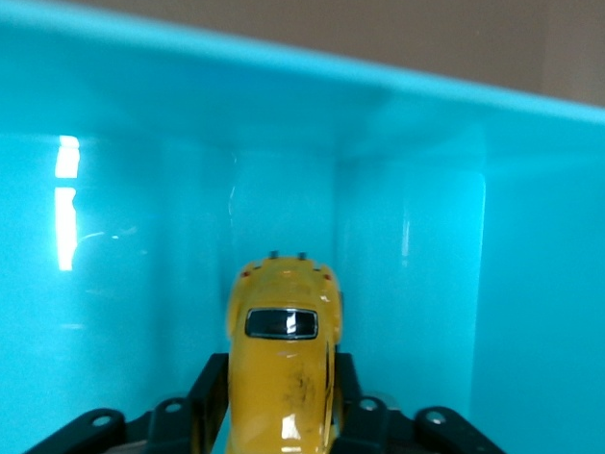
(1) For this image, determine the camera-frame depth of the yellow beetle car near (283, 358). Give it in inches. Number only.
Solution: 5.2
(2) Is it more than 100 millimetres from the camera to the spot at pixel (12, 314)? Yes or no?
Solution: Yes
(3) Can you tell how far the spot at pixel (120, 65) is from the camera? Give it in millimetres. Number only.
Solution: 86
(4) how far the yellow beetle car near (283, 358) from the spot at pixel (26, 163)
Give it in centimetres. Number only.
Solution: 12.6
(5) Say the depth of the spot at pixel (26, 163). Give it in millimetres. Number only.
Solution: 147
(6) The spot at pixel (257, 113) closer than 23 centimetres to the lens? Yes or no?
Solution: Yes
